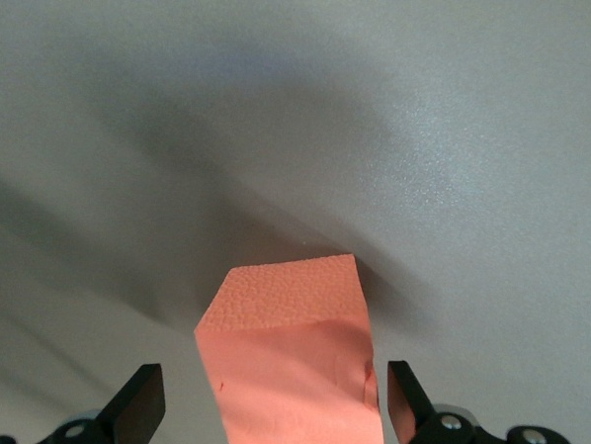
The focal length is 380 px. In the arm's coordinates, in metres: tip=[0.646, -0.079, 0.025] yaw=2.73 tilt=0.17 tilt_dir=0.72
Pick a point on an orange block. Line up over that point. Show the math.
Orange block: pixel (289, 365)
Where the gripper would land: (276, 378)
Offset right in the picture: about 0.008 m
Offset up in the picture: about 0.024 m
Picture right, in the arm's axes = (cos(yaw), sin(yaw)) = (cos(2.73), sin(2.73)) = (-0.916, 0.400)
Picture up, in the arm's axes = (-sin(yaw), cos(yaw)) = (-0.400, -0.916)
Move = offset right * picture right + offset up * picture up = 0.008 * (-0.916, 0.400) + 0.024 * (-0.400, -0.916) = (-0.017, -0.019) m
Target = tip + move = (0.646, -0.079) + (-0.017, -0.019) = (0.629, -0.098) m
Distance to move = sqrt((-0.017)^2 + (-0.019)^2) = 0.025 m
Lined up to begin with (within 0.02 m)? 0.025 >= 0.02, so no
